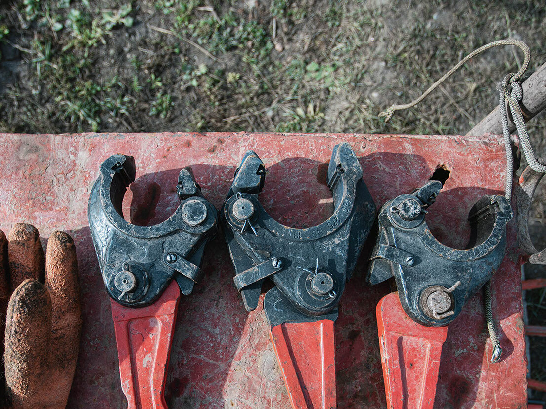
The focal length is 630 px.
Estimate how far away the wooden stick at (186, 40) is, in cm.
98.8
